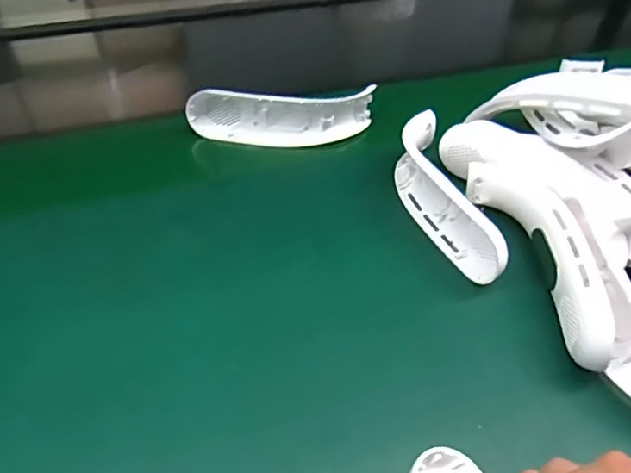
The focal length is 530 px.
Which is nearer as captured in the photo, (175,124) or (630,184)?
(630,184)

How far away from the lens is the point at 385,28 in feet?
8.59

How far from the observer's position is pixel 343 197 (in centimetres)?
51.6

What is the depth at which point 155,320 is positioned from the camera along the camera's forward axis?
0.43m

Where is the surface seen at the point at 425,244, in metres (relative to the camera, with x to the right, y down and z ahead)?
(0.094, 0.009, 0.467)

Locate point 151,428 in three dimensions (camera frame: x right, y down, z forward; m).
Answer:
(-0.118, 0.138, 0.358)

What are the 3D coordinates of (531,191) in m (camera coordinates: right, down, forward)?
(0.175, -0.034, 0.449)

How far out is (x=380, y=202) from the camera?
1.660ft

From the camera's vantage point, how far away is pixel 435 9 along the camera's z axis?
2472 millimetres

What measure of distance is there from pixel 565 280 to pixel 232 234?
28.2cm

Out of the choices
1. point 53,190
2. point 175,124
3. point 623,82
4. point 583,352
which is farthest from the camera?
point 175,124

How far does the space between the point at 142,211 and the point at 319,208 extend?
17.4cm

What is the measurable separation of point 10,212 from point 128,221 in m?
0.13

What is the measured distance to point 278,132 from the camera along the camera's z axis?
580 mm

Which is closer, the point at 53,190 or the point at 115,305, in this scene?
the point at 115,305

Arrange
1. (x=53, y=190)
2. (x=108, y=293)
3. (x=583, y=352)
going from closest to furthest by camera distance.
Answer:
(x=583, y=352) < (x=108, y=293) < (x=53, y=190)

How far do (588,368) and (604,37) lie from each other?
67.82 inches

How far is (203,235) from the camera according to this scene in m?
0.50

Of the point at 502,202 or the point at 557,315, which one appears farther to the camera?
the point at 502,202

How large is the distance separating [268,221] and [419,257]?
0.476 ft

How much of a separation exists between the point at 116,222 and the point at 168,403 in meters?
0.21

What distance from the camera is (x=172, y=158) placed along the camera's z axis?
580 mm

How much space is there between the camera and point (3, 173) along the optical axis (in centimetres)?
57.1
